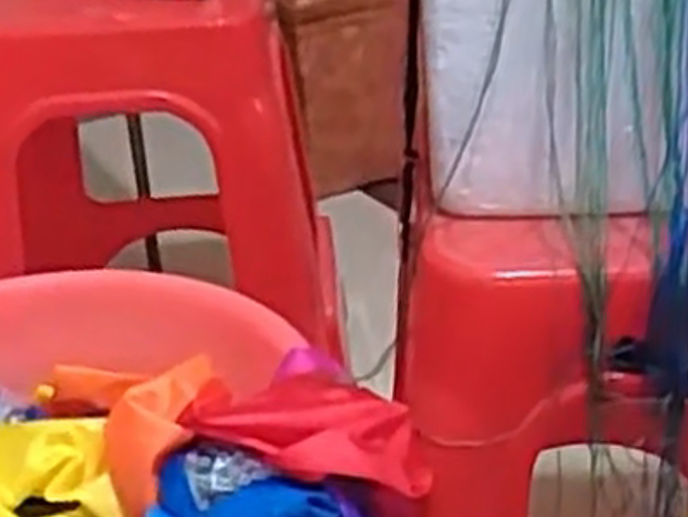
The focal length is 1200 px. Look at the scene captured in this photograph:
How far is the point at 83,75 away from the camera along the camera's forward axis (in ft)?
3.649

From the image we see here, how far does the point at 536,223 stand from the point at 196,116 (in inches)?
20.89

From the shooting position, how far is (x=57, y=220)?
1475 mm

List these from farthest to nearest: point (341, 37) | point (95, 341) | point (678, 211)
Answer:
1. point (341, 37)
2. point (95, 341)
3. point (678, 211)

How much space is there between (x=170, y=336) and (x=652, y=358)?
1.224ft

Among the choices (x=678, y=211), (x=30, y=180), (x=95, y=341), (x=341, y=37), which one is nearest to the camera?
(x=678, y=211)

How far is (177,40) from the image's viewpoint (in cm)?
107.6

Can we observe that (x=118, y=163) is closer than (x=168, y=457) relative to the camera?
No

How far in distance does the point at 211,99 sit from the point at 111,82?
0.089m

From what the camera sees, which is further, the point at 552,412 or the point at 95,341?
the point at 95,341

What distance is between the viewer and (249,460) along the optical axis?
641 mm

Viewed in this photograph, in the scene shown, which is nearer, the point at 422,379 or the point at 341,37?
the point at 422,379

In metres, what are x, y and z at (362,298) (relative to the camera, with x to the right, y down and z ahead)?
(0.024, 0.052, 1.587)

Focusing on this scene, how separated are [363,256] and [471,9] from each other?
101.9 centimetres

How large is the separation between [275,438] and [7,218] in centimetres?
63.4

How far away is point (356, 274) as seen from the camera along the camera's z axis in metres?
1.612

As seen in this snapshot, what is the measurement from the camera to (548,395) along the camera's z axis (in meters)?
0.651

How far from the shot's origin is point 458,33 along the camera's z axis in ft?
2.047

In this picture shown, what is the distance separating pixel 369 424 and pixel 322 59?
111.0cm

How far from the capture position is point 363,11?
5.333 ft

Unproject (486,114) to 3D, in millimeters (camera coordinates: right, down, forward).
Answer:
(79, -79, 660)

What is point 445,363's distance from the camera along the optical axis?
2.216 feet

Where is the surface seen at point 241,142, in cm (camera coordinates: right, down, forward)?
(-9.8, -11.1, 117.2)
